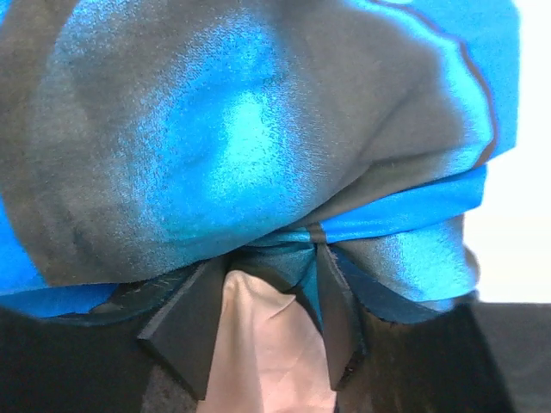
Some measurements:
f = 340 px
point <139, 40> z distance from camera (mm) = 88
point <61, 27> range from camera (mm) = 88
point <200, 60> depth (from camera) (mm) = 90
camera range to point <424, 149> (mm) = 111
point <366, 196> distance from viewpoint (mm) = 116
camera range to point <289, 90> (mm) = 100
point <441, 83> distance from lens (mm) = 112
